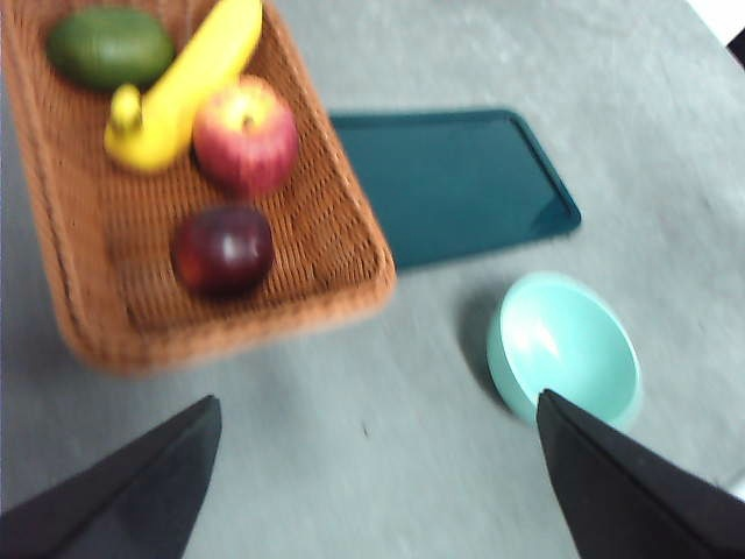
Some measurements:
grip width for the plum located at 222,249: 6.7 centimeters
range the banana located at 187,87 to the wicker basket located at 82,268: 15.4 centimeters
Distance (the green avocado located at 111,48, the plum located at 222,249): 17.7 centimeters
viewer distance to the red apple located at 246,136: 35.0 centimeters
